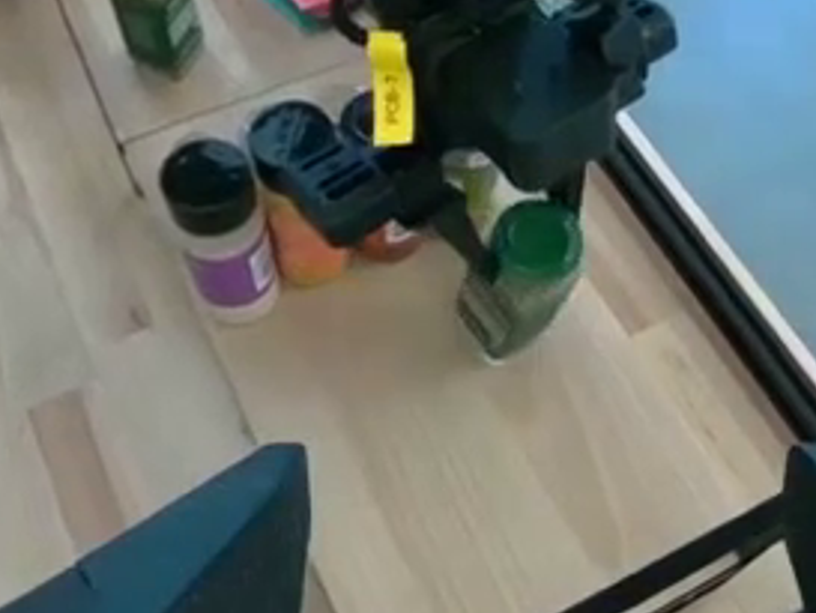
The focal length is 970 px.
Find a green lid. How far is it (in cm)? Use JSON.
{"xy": [539, 228], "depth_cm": 47.0}
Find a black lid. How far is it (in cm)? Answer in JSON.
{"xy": [207, 180], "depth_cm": 46.9}
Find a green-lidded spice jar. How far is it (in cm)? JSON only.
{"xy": [506, 303], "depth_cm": 49.9}
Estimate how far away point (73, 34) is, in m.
0.724
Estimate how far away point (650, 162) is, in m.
0.671
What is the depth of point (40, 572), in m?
0.529
